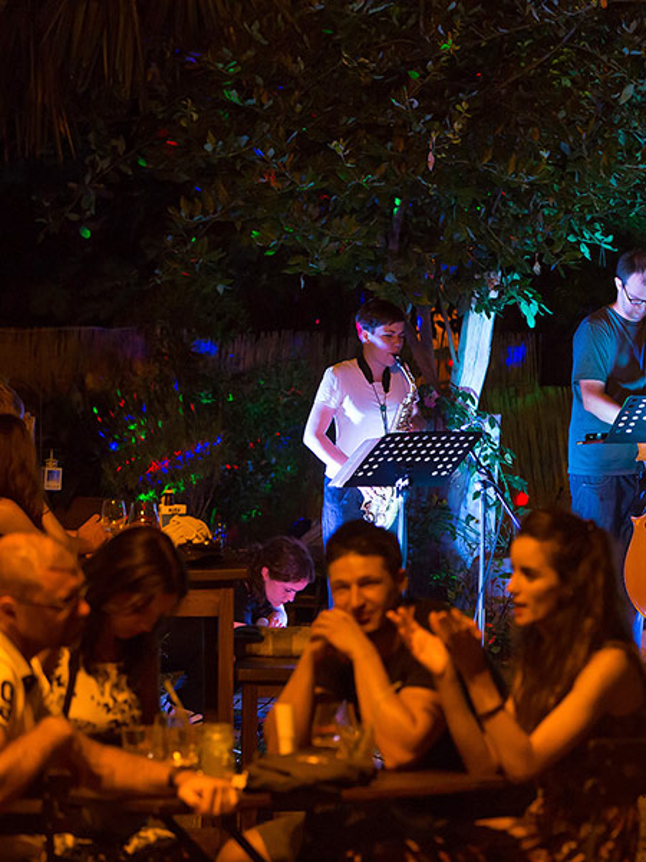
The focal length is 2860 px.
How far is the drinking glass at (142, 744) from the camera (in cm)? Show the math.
Opposite edges: (121, 743), (164, 744)
Physical size ≈ 9.3 cm
Apparent size = sqrt((164 - 121)^2 + (744 - 743)^2) = 43 px
Distance from the camera = focal length * physical size / apparent size = 2860 * 9.3 / 43 = 618.6 cm
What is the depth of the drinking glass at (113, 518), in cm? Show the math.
Opposite edges: (110, 499), (110, 538)
Physical size ≈ 15.2 cm
Apparent size = 538 - 499 = 39 px
Distance from the camera = focal length * physical size / apparent size = 2860 * 15.2 / 39 = 1114.7 cm
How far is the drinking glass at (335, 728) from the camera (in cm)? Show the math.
Opposite edges: (334, 701), (334, 749)
Physical size ≈ 10.5 cm
Apparent size = 749 - 701 = 48 px
Distance from the camera = focal length * physical size / apparent size = 2860 * 10.5 / 48 = 625.6 cm
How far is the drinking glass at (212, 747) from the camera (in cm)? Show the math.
Opposite edges: (215, 722), (215, 777)
Physical size ≈ 11.5 cm
Apparent size = 777 - 722 = 55 px
Distance from the camera = focal length * physical size / apparent size = 2860 * 11.5 / 55 = 598.0 cm
